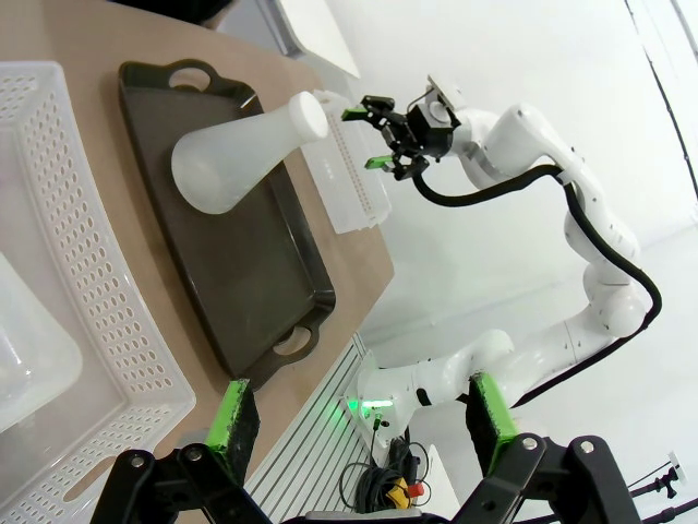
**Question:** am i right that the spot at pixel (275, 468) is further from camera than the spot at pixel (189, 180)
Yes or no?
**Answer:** Yes.

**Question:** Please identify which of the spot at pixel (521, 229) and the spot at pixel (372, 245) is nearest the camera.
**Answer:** The spot at pixel (372, 245).

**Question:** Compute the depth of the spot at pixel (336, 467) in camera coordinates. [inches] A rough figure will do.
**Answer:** 32 inches.

